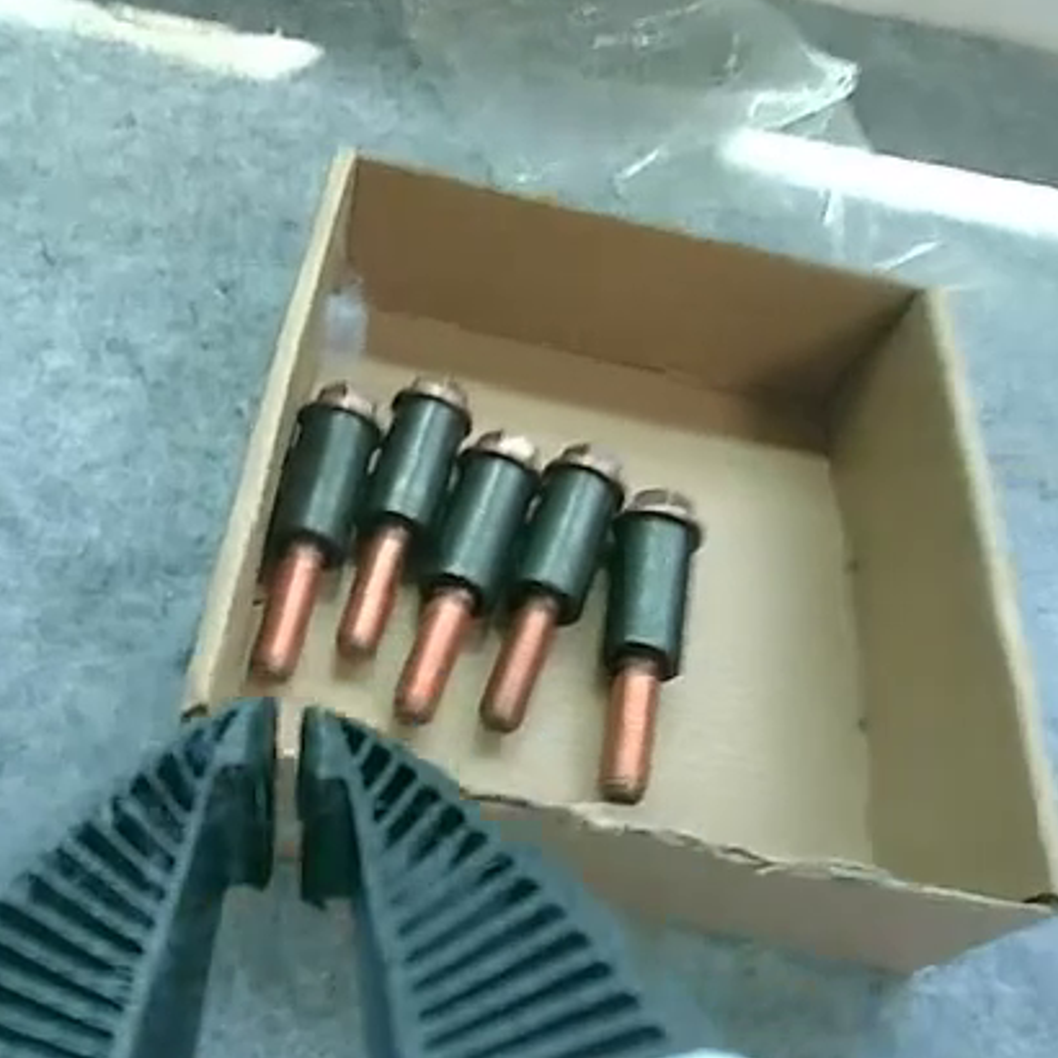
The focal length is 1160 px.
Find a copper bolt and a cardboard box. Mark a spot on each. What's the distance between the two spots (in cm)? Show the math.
Copper bolt: at (447, 615), depth ≈ 25.0 cm
Cardboard box: at (847, 806), depth ≈ 25.2 cm
Offset in the image plane ≈ 9.5 cm
Depth offset = 25.2 - 25.0 = 0.2 cm
Distance = sqrt(offset in the image plane^2 + depth offset^2) = sqrt(9.5^2 + 0.2^2) = 9.5 cm
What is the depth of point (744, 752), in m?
0.26
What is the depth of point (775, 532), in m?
0.29
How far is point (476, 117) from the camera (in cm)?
37.1
